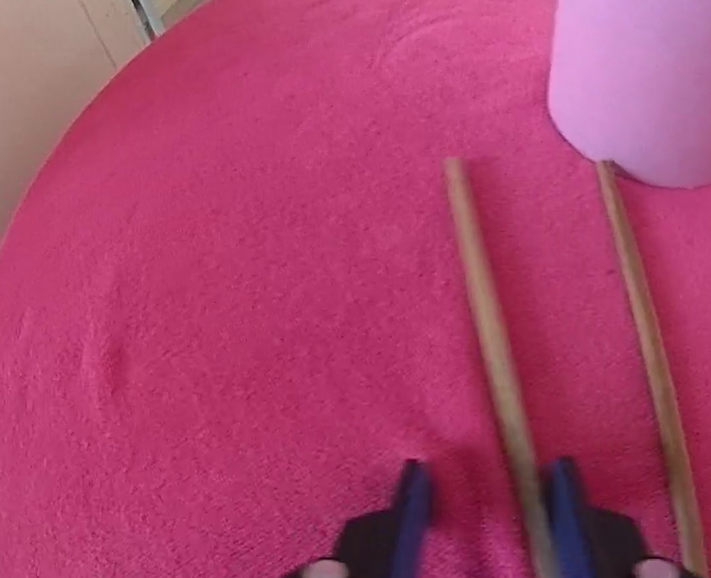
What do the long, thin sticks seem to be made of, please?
Wood or bamboo
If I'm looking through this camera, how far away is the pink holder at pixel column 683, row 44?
Looks like 4.2 inches.
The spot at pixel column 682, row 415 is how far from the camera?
About 4.5 inches.
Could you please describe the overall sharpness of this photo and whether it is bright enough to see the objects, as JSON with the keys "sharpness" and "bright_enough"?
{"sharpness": "somewhat blurry", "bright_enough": true}
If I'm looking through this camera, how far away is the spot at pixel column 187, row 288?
Depth: 6.7 inches.
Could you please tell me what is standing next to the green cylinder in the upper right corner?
The cylinder in the upper right corner is actually pinkish-purple rather than green, and the tip of a thin stick is beside its base.
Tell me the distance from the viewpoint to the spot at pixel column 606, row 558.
Roughly 2.8 inches.
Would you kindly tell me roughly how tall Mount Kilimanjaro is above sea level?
Mount Kilimanjaro rises about 5,895 metres above sea level.
